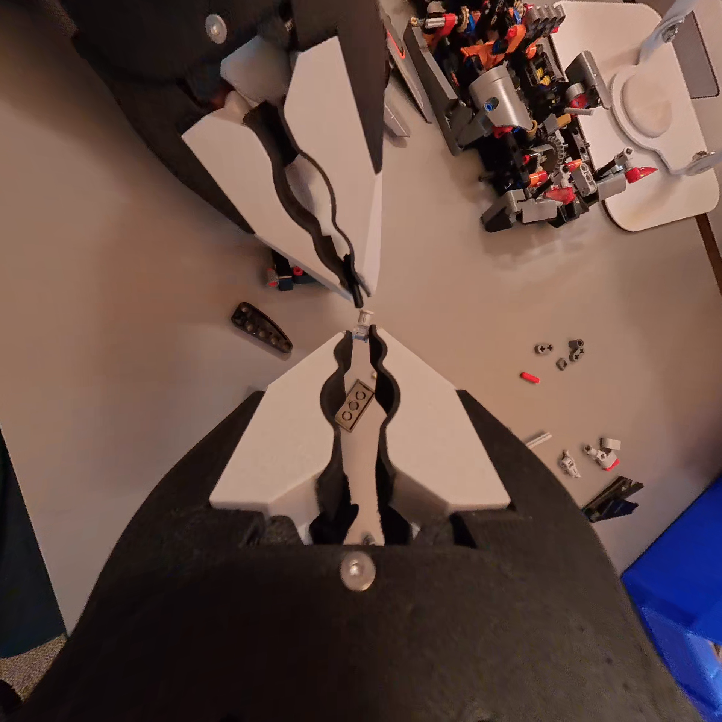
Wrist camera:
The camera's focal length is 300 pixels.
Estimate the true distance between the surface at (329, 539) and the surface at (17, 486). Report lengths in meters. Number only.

0.214

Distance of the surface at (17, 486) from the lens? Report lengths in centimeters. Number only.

20.4

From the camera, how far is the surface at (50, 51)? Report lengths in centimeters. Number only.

17.4

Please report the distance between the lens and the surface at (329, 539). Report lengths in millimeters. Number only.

190

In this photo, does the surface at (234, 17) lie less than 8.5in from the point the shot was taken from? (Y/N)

Y

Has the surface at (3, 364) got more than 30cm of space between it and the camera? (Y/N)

N

